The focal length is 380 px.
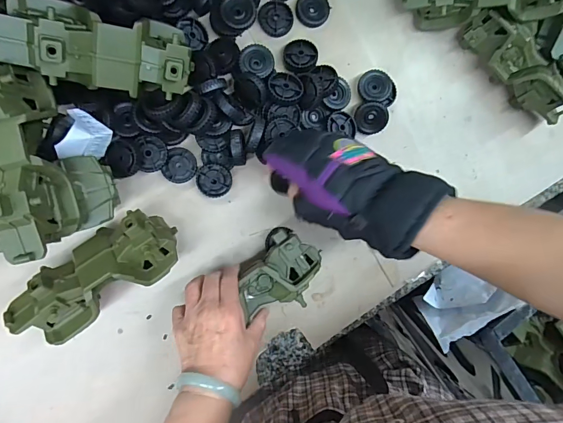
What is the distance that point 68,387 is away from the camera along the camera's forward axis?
0.478 m

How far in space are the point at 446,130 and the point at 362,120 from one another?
13.4 centimetres

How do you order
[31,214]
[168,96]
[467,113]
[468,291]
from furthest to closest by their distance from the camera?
[467,113], [468,291], [168,96], [31,214]

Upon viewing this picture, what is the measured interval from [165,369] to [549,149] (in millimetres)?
636

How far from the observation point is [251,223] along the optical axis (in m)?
0.507

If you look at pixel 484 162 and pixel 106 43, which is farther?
pixel 484 162

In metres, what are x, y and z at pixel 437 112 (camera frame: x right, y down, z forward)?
(0.223, -0.142, 0.550)

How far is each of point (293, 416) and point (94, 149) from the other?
36.7cm

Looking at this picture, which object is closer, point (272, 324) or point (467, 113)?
point (272, 324)

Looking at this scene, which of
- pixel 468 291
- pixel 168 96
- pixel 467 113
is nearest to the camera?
pixel 168 96

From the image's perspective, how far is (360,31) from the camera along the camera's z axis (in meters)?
0.527

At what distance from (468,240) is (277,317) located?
0.279 m

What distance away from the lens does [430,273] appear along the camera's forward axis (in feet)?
1.797

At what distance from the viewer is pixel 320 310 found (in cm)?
52.3

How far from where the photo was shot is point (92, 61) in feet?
1.267

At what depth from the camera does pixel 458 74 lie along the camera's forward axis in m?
0.558

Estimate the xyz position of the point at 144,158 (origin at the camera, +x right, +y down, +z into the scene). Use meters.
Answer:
(-0.167, -0.065, 0.466)

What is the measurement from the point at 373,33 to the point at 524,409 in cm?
47.9

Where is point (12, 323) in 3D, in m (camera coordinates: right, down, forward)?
(-0.288, 0.120, 0.409)

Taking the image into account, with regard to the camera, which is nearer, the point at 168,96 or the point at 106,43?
the point at 106,43

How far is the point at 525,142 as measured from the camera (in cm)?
57.5

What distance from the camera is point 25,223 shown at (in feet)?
1.152

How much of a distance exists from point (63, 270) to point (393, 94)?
46.4 centimetres
